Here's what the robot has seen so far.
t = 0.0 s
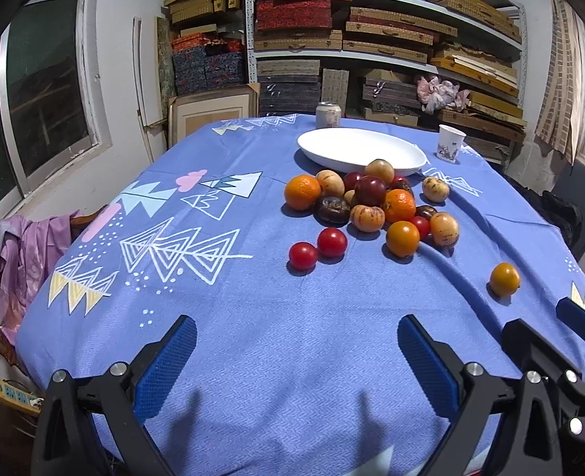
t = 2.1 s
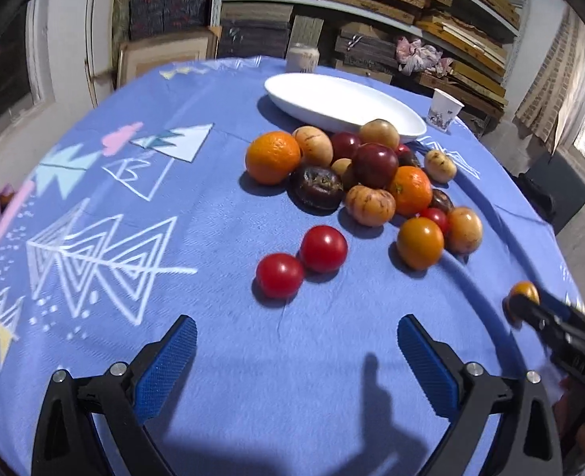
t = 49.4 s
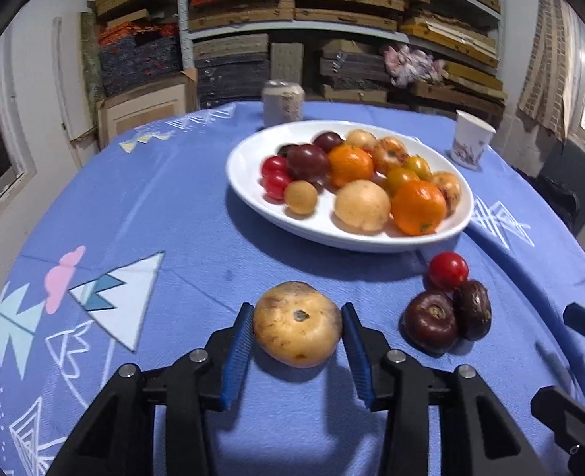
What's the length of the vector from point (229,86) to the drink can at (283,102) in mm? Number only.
1034
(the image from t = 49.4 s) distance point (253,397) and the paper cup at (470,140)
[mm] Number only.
427
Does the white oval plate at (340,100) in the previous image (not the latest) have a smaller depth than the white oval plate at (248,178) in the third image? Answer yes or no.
no
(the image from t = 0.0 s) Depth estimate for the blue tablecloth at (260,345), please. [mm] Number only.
172
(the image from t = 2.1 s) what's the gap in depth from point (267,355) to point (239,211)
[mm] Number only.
65
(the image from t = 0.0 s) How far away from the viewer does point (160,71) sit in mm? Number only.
1217
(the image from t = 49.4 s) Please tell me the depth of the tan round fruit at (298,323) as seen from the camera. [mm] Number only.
103
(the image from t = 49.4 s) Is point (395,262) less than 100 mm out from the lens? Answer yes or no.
no
